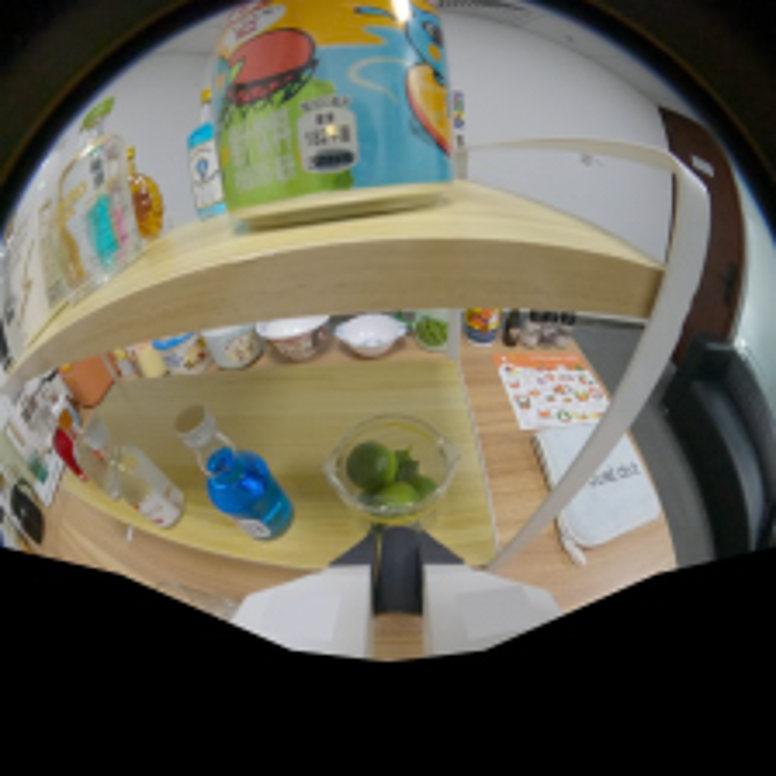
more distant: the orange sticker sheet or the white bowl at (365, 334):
white bowl
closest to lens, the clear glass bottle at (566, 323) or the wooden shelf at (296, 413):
wooden shelf
